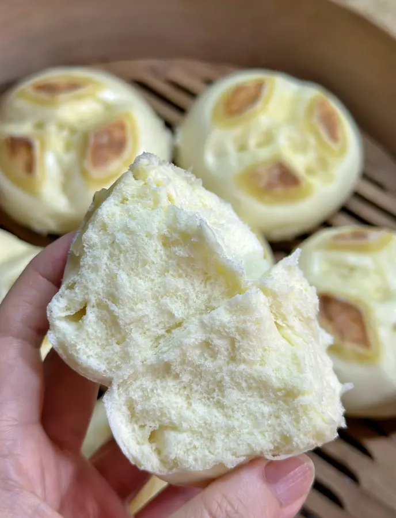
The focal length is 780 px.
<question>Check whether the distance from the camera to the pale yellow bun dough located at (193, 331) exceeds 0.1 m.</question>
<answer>yes</answer>
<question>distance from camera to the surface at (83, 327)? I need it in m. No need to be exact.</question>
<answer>0.20 m</answer>
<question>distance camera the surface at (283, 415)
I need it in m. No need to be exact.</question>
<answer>0.19 m</answer>
